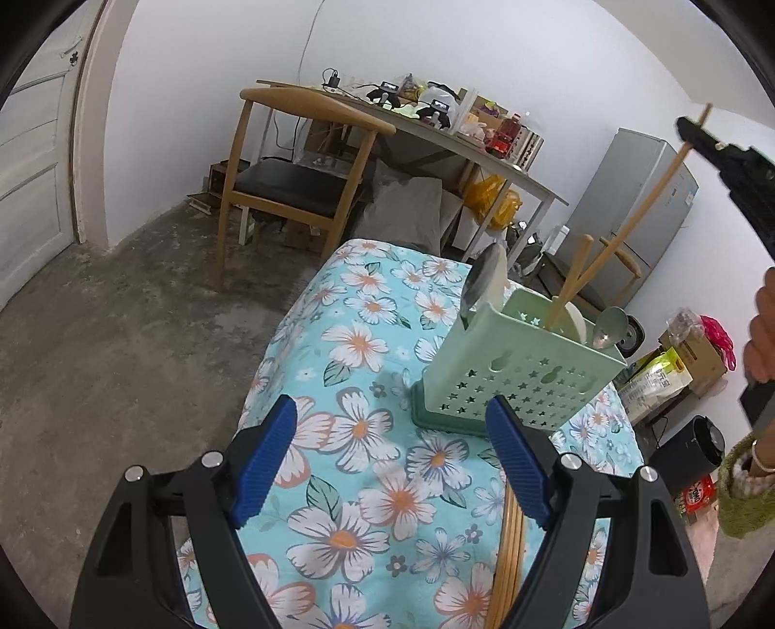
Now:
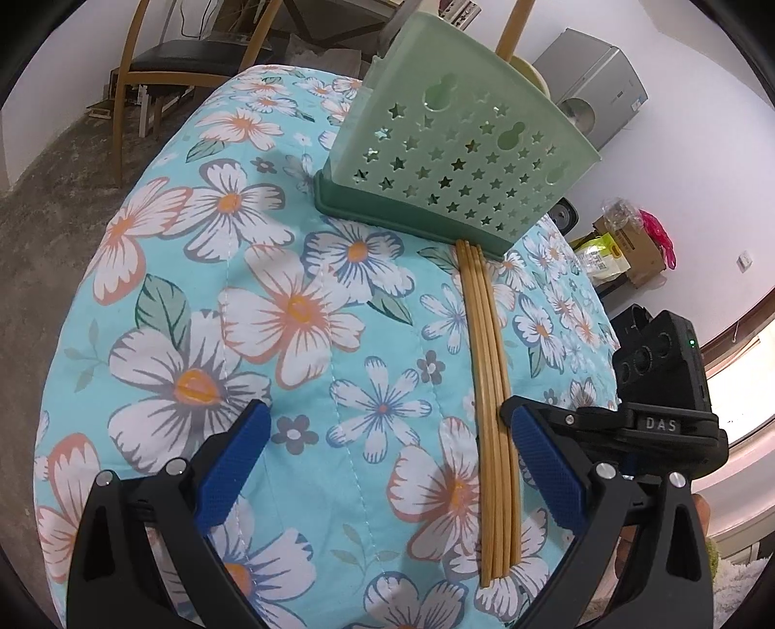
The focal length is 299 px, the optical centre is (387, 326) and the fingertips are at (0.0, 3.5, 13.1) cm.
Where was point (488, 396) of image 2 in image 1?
[507, 550]
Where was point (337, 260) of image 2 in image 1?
[425, 467]
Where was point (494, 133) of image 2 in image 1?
[539, 376]
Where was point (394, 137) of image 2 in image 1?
[468, 387]
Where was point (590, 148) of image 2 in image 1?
[615, 363]
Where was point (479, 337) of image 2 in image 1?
[510, 514]
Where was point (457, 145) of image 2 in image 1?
[511, 387]
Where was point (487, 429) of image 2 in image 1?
[502, 570]
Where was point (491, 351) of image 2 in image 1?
[516, 524]
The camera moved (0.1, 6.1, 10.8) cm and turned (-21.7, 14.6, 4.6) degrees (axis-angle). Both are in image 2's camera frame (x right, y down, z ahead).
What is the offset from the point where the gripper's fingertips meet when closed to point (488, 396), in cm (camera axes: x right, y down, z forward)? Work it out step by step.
In image 1: (507, 550)
Lens distortion: too large to triangulate
Estimated depth ≈ 15.9 cm
Right of the camera ≈ 5.7 cm
Down from the camera ≈ 3.9 cm
Offset = (right, down, depth) − fingertips = (5.7, 3.9, 15.9) − (0.0, 3.5, 13.1) = (5.7, 0.4, 2.8) cm
Would the fingertips close on that exact spot? no
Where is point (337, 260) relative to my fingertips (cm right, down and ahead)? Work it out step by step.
In image 1: (425, 467)
Lens distortion: too large to triangulate
Estimated depth ≈ 15.7 cm
Right of the camera ≈ -2.7 cm
Down from the camera ≈ -3.6 cm
Offset = (right, down, depth) − fingertips = (-2.7, -3.6, 15.7) − (0.0, 3.5, 13.1) = (-2.7, -7.1, 2.6) cm
Would the fingertips close on that exact spot? no
